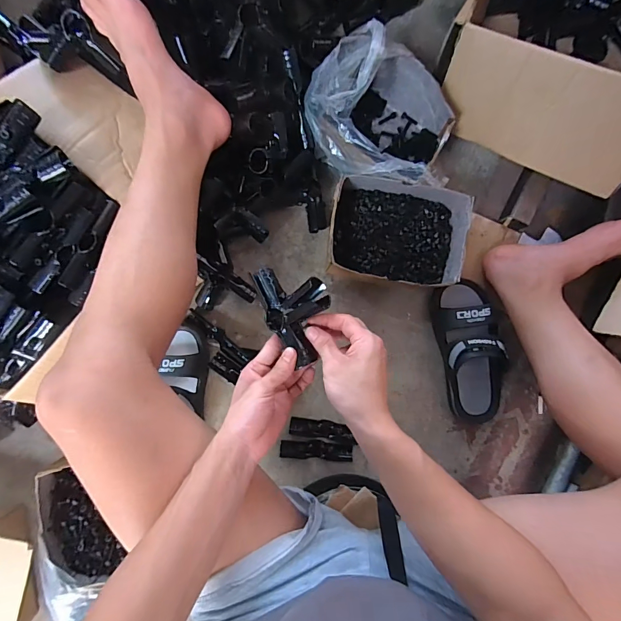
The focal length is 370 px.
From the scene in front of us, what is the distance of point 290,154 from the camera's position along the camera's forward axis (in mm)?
587

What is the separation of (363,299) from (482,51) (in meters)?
0.40

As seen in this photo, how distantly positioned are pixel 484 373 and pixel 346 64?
0.55 m

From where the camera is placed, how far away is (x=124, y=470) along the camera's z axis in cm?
36.9

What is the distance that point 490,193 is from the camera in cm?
68.8

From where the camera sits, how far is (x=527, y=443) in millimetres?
672

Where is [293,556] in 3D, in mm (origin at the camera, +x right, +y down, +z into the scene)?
(-20, 287, 407)

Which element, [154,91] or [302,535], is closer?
[302,535]

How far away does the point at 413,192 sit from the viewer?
1.941 ft

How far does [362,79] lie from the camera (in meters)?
0.55

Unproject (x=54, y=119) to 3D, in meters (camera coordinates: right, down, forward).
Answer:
(-0.347, -0.256, 0.504)

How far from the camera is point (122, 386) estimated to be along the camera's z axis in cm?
38.0

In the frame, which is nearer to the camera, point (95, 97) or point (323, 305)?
point (323, 305)

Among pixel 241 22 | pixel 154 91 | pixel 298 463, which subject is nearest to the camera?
pixel 154 91

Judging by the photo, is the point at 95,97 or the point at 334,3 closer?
the point at 95,97

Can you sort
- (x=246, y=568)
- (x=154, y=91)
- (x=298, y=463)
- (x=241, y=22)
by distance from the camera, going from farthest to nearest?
(x=298, y=463)
(x=241, y=22)
(x=154, y=91)
(x=246, y=568)

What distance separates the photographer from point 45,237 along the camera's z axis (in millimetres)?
472

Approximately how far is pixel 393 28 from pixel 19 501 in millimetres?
1070

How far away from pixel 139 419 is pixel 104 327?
0.11 m

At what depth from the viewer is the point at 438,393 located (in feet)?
2.16

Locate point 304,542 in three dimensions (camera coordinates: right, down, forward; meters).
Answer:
(-0.008, 0.277, 0.419)

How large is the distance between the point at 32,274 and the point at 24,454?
356 mm

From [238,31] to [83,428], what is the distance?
547mm
